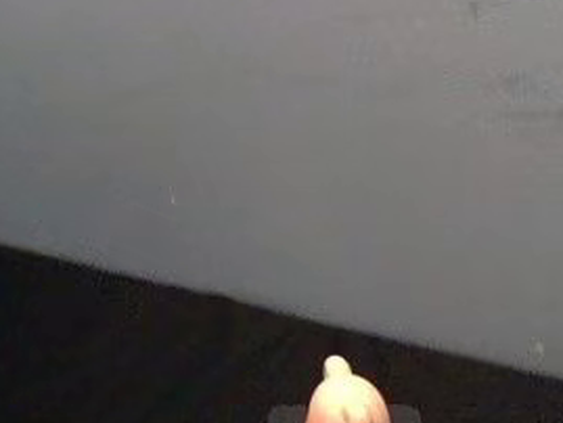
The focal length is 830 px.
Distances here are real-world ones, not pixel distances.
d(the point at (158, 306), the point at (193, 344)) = 70 millimetres
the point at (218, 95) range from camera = 556 millimetres
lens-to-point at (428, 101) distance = 456 millimetres
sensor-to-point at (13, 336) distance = 653 millimetres
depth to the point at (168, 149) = 613 millimetres
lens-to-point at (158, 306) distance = 642 millimetres
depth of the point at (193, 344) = 584 millimetres
